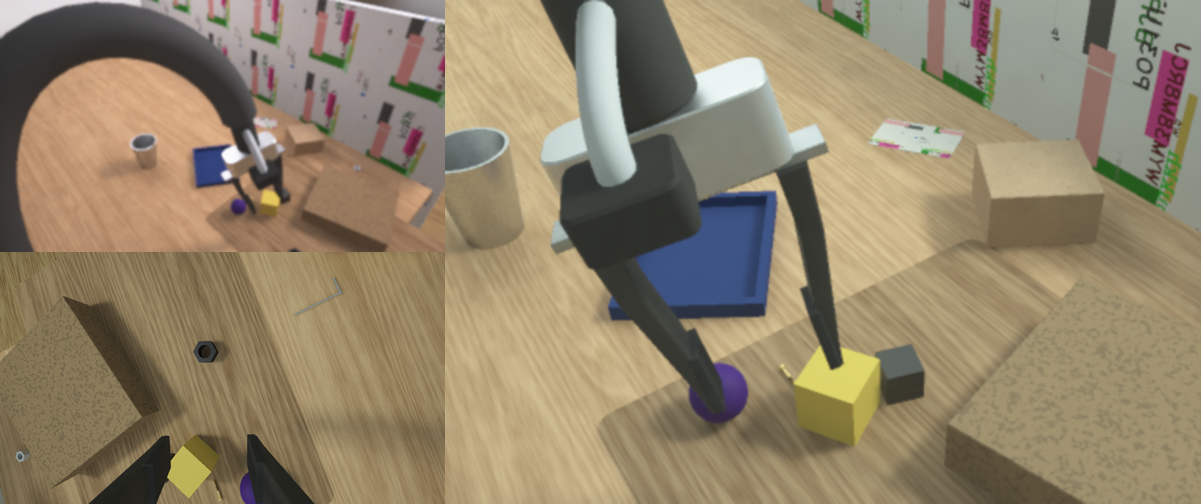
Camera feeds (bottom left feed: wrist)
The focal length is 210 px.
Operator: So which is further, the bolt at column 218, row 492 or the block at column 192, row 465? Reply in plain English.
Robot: Between the bolt at column 218, row 492 and the block at column 192, row 465, the more distant from the lens is the bolt.
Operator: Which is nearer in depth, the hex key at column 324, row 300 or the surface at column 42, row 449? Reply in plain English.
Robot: When the hex key at column 324, row 300 and the surface at column 42, row 449 are compared by distance to the camera, the closer is the hex key at column 324, row 300.
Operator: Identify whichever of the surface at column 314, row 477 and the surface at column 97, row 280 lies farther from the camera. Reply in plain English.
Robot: Of the surface at column 314, row 477 and the surface at column 97, row 280, the one farther from the camera is the surface at column 97, row 280.
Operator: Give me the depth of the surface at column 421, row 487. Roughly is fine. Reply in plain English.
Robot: From the viewpoint of this photo, the surface at column 421, row 487 is 22 cm away.
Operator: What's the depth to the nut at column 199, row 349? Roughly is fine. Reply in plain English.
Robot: In this image, the depth of the nut at column 199, row 349 is roughly 26 cm.
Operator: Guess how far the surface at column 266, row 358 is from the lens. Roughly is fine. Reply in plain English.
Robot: Looking through the camera, the surface at column 266, row 358 is about 25 cm away.
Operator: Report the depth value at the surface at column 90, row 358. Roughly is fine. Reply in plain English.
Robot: The depth of the surface at column 90, row 358 is 25 cm.
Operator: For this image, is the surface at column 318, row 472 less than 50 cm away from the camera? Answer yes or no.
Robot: yes
